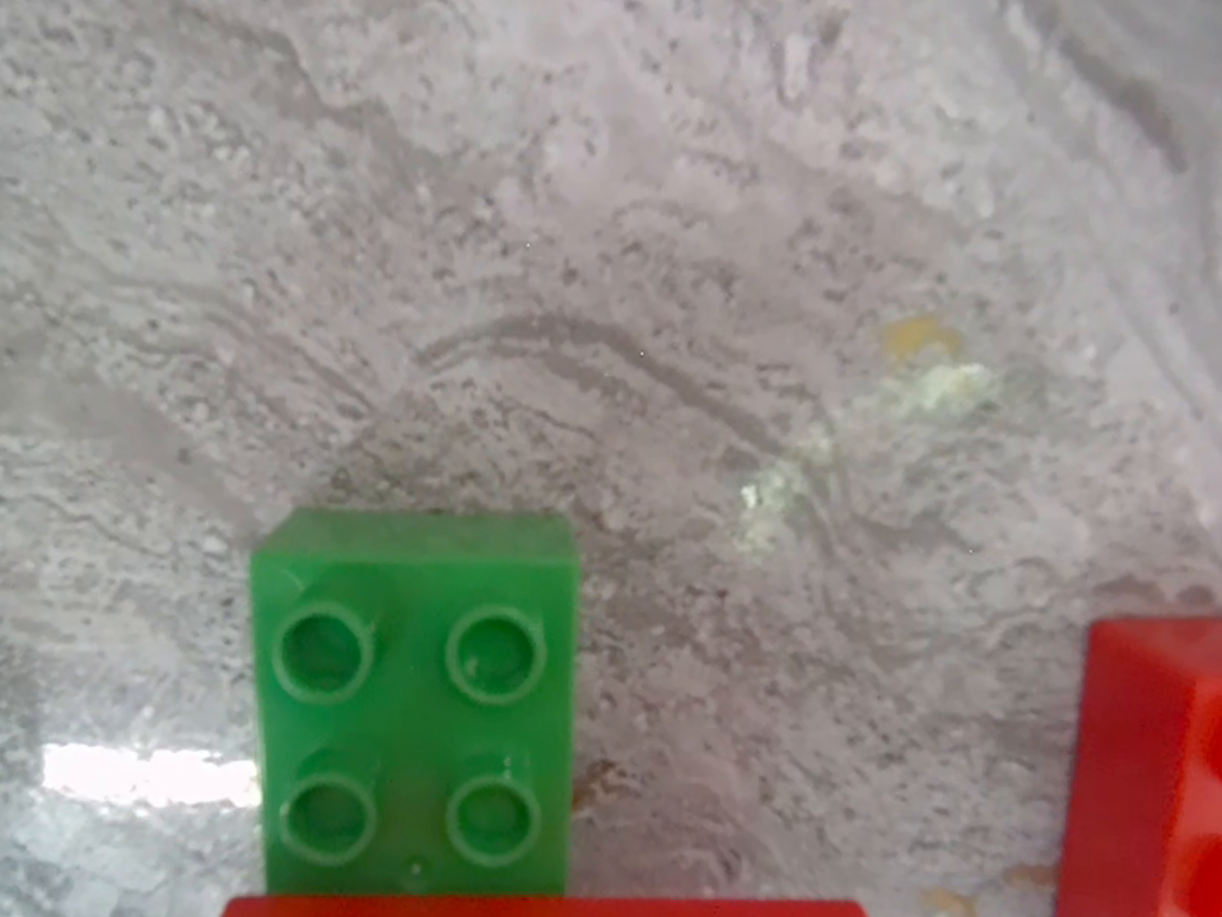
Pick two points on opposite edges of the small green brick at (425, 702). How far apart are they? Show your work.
Actual size ≈ 3.0 cm
Endpoints: (260, 701), (572, 703)
Size in pixels = √((572 - 260)² + (703 - 701)²) = 312 px
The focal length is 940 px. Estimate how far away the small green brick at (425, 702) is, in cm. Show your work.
Distance from the camera = focal length × actual size / size in pixels = 940 × 3.0 / 312 = 9.0 cm
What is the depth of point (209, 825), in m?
0.117
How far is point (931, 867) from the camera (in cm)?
12.2
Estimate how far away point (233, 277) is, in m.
0.102
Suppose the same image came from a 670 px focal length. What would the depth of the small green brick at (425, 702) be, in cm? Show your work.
Distance from the camera = focal length × actual size / size in pixels = 670 × 3.0 / 312 = 6.4 cm
